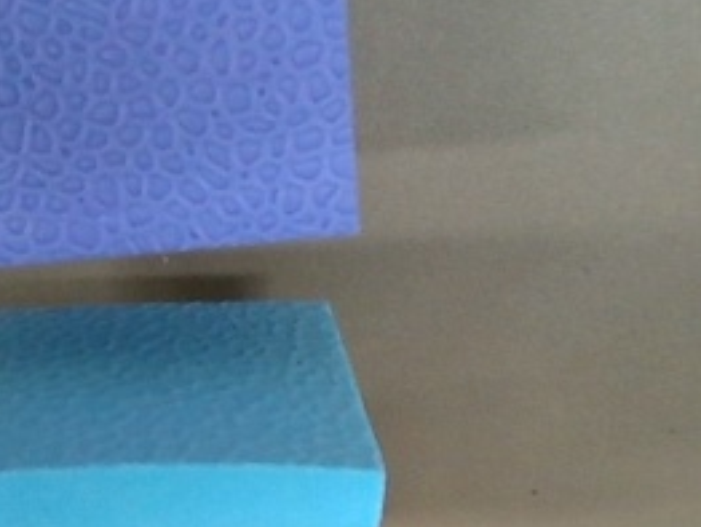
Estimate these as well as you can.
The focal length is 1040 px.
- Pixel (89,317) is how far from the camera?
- 0.164 metres
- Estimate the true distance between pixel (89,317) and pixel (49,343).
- 0.012 metres
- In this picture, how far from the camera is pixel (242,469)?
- 0.121 metres
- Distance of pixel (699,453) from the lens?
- 0.226 metres
